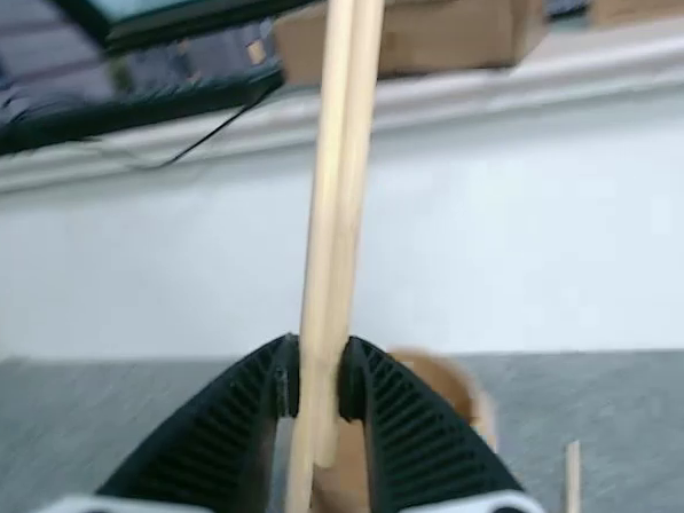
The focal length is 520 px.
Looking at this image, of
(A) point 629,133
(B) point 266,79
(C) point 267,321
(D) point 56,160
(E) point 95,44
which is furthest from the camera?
(E) point 95,44

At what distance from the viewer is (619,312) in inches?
17.04

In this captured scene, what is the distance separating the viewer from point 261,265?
50.4cm

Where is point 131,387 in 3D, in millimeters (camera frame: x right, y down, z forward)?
(-230, 143, 574)

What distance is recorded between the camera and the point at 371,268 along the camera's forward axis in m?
0.474

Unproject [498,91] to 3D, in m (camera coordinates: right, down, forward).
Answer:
(0.104, -0.110, 0.340)

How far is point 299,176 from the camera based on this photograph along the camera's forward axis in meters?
0.445

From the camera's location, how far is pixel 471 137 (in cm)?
39.3

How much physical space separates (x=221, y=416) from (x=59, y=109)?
18.38 inches

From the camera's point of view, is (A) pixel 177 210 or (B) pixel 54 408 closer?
(A) pixel 177 210

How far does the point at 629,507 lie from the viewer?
0.329 metres

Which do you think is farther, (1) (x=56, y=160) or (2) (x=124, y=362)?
(2) (x=124, y=362)

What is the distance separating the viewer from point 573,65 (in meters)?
0.320

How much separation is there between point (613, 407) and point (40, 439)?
538 millimetres

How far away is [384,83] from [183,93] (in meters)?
0.164

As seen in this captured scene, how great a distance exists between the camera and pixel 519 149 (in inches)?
15.25

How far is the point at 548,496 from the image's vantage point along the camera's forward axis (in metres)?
0.350

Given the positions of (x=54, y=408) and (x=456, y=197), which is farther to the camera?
(x=54, y=408)

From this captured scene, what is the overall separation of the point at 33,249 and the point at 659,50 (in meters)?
0.599

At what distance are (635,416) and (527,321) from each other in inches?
4.35

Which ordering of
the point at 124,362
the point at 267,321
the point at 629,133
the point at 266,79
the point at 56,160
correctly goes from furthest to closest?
1. the point at 124,362
2. the point at 267,321
3. the point at 56,160
4. the point at 266,79
5. the point at 629,133

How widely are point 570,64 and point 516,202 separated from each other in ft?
0.383

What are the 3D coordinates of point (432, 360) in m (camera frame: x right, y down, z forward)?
(0.039, 0.045, 0.224)
